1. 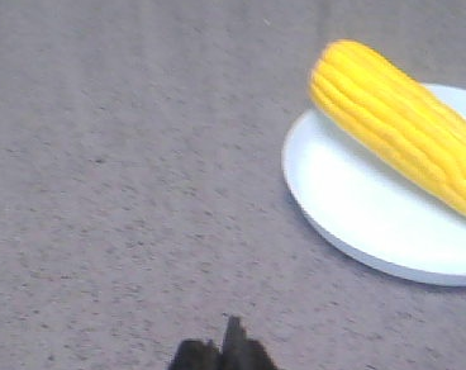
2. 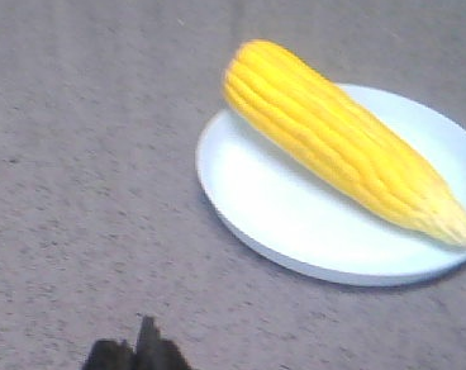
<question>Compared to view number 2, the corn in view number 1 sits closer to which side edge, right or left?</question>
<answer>right</answer>
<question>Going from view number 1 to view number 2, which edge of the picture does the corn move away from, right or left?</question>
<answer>right</answer>
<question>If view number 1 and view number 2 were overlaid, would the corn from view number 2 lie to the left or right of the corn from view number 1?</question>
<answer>left</answer>
